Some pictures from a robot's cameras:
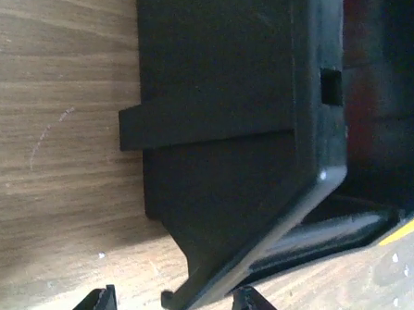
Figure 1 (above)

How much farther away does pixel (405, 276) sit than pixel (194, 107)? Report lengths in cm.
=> It's 17.9 cm farther away.
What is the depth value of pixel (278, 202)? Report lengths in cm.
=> The depth is 7.9 cm.
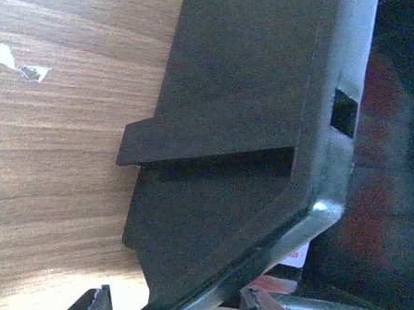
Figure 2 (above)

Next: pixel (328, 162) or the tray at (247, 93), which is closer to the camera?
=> The closer one is pixel (328, 162).
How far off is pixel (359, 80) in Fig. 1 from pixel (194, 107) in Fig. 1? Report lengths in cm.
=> 11.6 cm
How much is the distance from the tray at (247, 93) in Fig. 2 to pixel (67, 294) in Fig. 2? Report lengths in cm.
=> Approximately 8.0 cm.
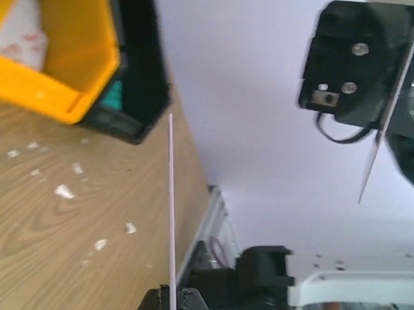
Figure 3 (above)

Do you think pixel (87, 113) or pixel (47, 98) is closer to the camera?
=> Pixel (47, 98) is in front.
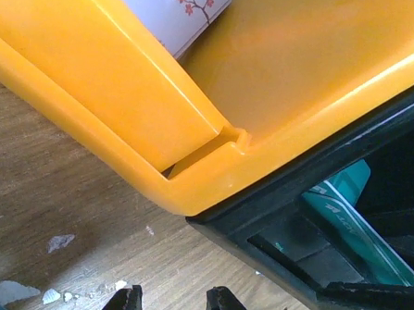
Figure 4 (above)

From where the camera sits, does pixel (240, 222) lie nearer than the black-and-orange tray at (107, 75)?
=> no
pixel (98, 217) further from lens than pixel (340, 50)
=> yes
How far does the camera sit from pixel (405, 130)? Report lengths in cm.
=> It's roughly 8.5 cm from the lens.
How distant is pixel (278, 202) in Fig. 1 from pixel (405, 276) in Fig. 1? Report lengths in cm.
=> ~25.4 cm
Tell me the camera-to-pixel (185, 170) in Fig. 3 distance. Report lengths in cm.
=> 65.2 cm.
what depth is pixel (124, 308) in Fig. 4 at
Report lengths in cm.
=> It's 7.7 cm away.
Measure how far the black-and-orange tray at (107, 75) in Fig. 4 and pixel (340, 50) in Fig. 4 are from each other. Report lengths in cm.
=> It comes to 5.1 cm.
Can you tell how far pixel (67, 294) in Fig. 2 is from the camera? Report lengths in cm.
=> Around 10.7 cm.
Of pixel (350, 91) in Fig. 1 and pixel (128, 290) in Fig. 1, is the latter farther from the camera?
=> no
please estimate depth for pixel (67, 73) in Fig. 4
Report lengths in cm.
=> Looks like 7.2 cm.
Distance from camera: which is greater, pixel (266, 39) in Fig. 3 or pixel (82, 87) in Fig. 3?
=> Pixel (266, 39) in Fig. 3 lies farther out.
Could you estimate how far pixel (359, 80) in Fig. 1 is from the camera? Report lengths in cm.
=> The depth is 18.5 cm.
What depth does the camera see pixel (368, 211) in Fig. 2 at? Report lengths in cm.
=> The camera is 16.7 cm from pixel (368, 211) in Fig. 2.
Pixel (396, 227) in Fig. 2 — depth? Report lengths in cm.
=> It's about 15.9 cm away.
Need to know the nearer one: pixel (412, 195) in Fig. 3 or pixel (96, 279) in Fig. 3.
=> Closer: pixel (96, 279) in Fig. 3
